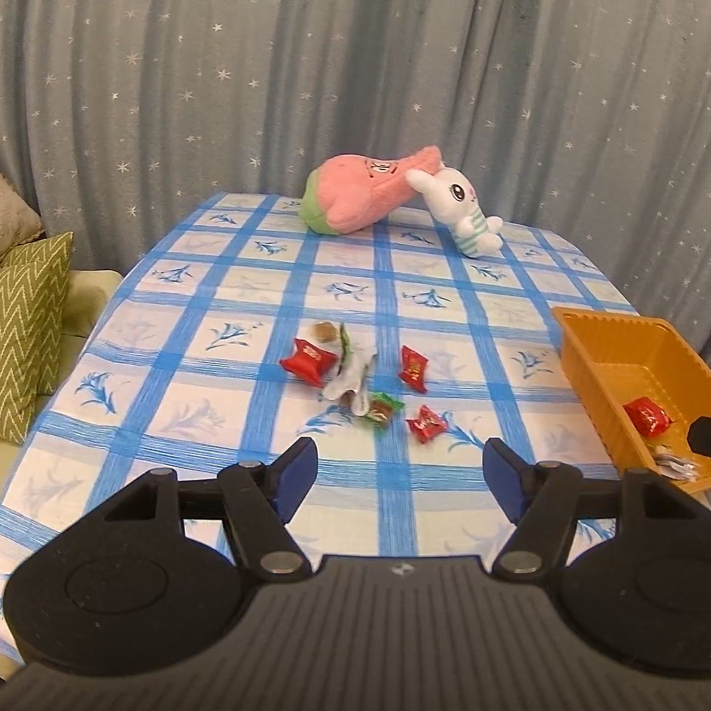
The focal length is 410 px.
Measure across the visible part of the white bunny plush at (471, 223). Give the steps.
Real span ~ 16.0 cm
Opposite edges: (433, 174), (495, 253)
Span in pixels = sqrt((495 - 433)**2 + (253 - 174)**2) = 100 px
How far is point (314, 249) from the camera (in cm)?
60.5
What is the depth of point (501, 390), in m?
0.424
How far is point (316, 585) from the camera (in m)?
0.055
